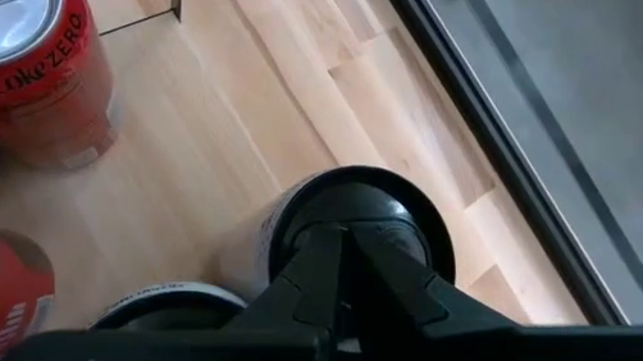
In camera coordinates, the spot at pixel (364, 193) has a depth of 11.7 centimeters.
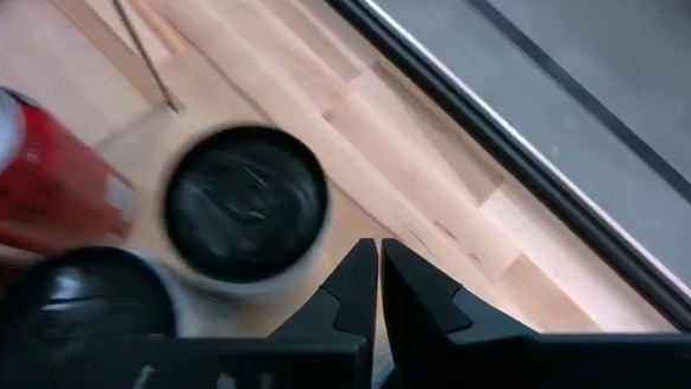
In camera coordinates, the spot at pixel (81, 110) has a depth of 33.4 centimeters.
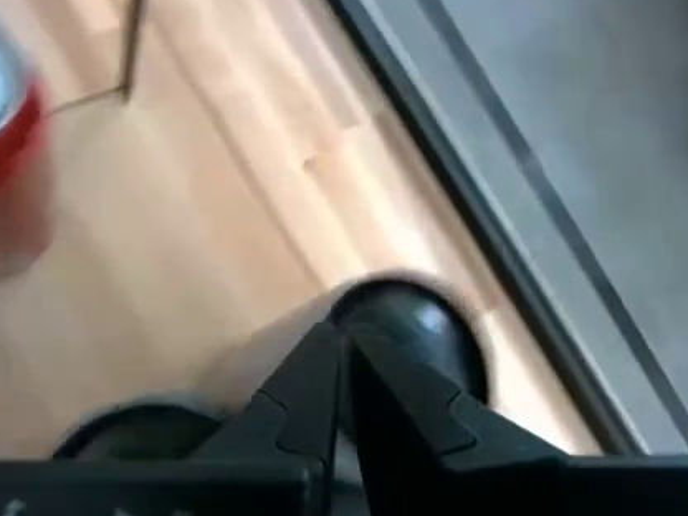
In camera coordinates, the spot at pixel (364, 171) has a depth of 40.1 centimeters.
